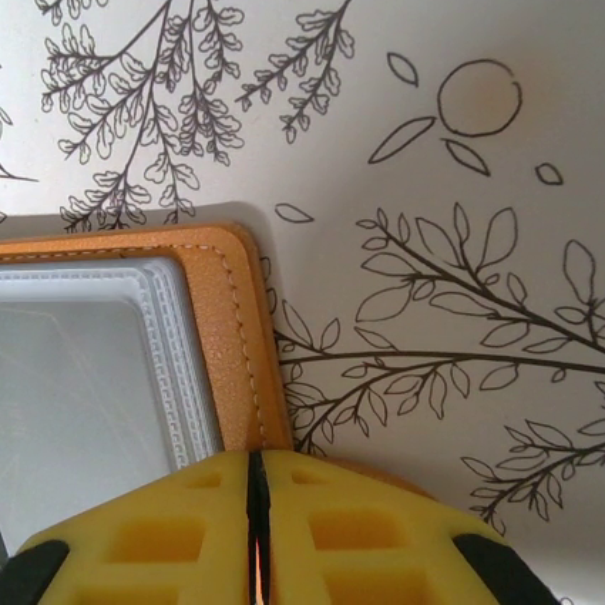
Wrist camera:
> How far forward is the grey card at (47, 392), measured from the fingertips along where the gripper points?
Still 0.013 m.
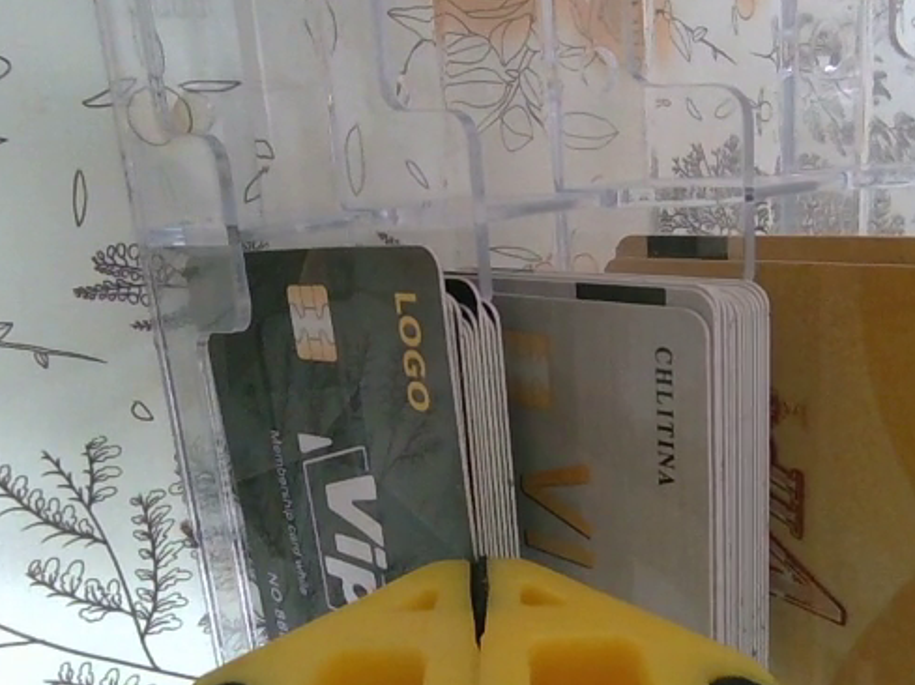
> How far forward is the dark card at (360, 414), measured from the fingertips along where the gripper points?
Still 0.015 m.
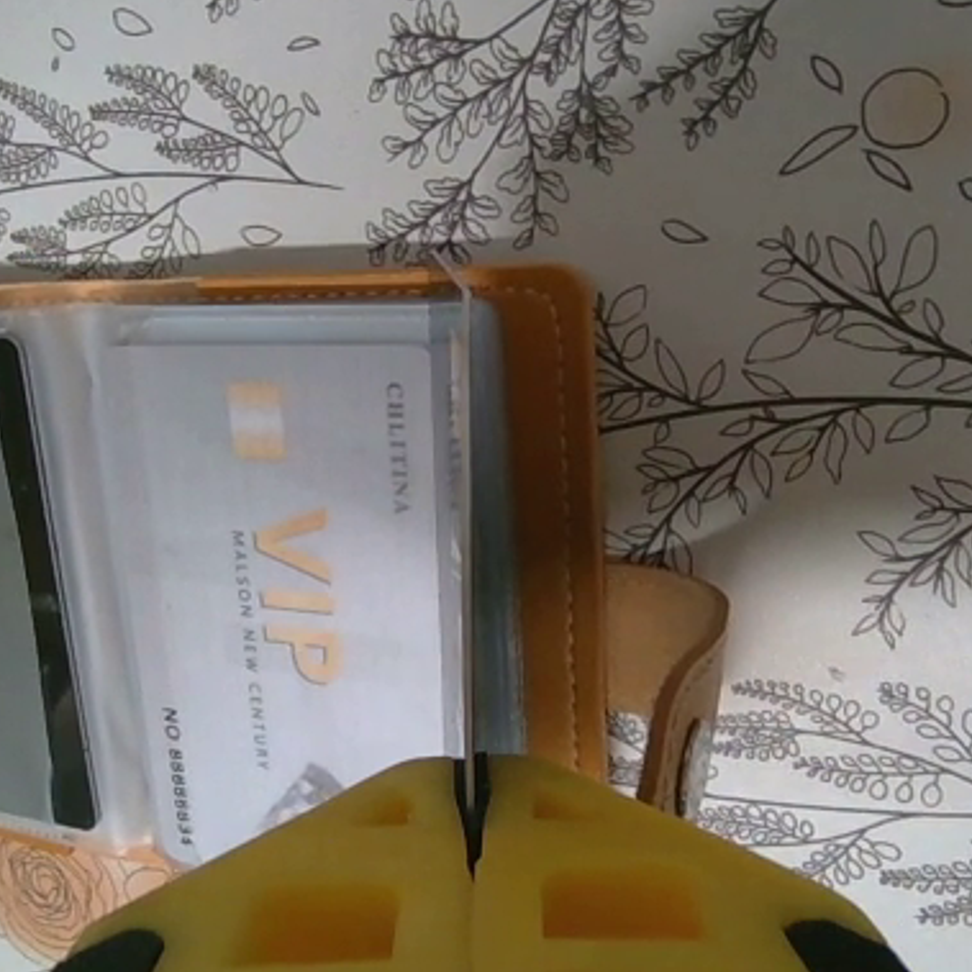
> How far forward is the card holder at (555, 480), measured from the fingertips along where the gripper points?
Still 0.045 m.
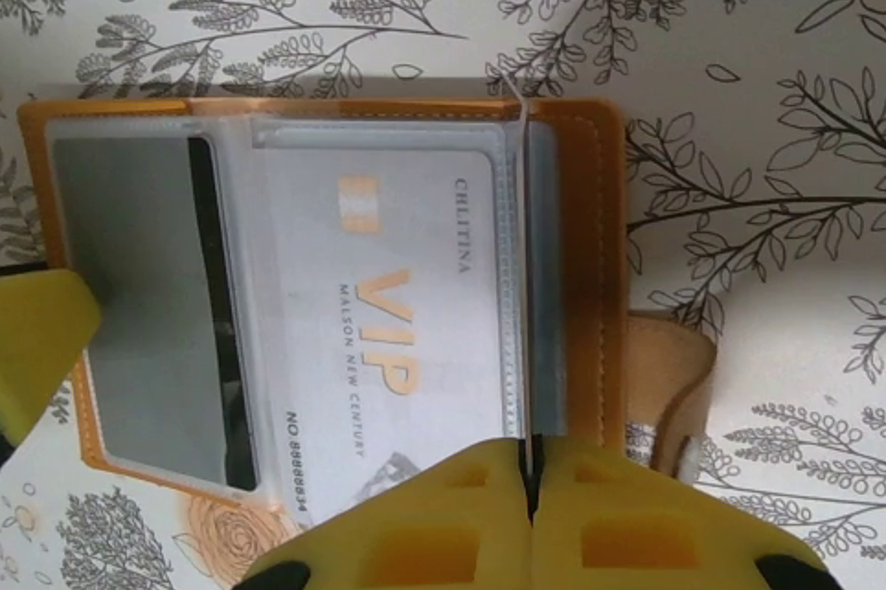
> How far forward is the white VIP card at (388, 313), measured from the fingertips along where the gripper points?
Still 0.051 m.
